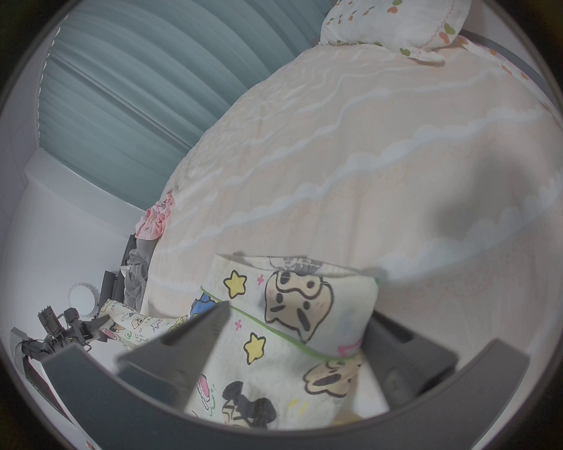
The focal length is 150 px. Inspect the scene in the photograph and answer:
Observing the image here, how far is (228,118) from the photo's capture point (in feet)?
1.907

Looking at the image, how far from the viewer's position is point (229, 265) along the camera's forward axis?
12.6 cm

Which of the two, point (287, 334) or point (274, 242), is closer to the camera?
point (287, 334)

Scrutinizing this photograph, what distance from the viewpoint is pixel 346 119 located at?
0.407 ft

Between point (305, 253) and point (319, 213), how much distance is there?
3.0cm

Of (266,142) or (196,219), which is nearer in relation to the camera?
(266,142)

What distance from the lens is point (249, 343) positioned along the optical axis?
81 millimetres

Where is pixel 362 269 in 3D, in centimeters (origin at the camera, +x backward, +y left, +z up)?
(-7.4, -4.4, -2.4)

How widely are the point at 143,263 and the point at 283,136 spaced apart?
624 millimetres

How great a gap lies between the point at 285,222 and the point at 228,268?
0.063 metres

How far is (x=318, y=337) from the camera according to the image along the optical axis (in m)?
0.061

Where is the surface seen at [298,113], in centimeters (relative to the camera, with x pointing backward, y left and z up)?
(-19.4, -2.6, 16.7)

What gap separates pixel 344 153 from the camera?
110 mm

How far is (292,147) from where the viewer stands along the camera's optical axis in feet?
0.538

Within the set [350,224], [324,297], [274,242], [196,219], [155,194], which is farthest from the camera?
[155,194]

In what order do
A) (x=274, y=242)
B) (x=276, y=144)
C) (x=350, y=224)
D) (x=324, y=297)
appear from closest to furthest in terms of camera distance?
(x=324, y=297) → (x=350, y=224) → (x=274, y=242) → (x=276, y=144)

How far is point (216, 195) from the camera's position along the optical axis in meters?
0.240

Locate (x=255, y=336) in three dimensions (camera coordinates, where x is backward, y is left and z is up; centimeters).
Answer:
(-8.1, 1.6, -6.9)

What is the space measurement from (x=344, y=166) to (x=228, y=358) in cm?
17.1

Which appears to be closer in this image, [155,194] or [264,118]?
[264,118]

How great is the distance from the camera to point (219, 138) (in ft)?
1.572

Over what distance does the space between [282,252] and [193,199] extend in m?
0.300

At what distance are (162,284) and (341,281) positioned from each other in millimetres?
351
